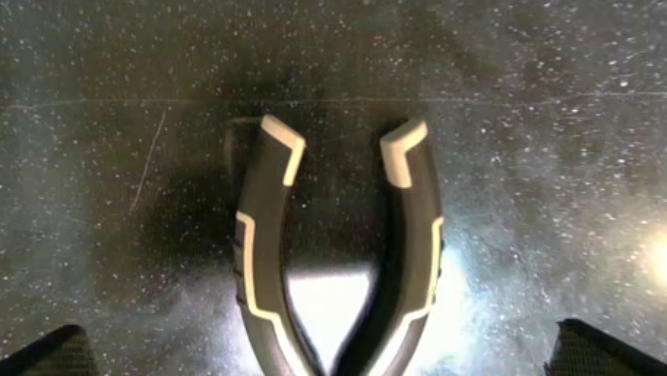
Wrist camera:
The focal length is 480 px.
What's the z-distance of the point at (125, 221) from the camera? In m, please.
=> 0.130 m
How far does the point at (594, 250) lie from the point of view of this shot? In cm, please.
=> 15.3 cm
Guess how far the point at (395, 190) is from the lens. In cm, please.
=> 12.8 cm
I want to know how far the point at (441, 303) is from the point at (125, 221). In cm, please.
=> 9.7 cm
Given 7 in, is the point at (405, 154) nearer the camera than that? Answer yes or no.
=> yes
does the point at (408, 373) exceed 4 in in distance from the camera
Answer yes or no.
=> yes
